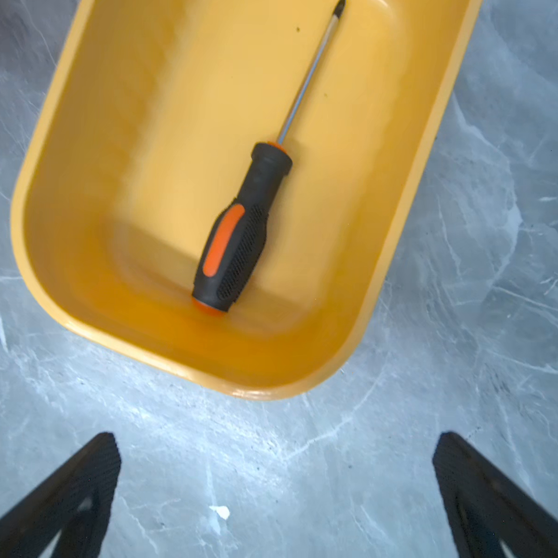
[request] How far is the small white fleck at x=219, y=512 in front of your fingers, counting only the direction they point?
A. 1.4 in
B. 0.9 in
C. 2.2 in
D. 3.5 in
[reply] C
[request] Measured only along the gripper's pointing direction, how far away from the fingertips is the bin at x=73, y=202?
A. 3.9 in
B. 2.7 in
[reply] A
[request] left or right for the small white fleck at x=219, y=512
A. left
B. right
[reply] A
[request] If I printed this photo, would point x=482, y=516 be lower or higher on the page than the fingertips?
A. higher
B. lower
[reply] B
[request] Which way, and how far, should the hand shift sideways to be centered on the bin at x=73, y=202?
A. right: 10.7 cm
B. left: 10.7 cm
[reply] B
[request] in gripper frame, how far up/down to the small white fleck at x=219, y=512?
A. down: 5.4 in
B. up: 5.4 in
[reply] A
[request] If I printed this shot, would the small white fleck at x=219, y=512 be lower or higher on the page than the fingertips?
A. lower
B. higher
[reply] A
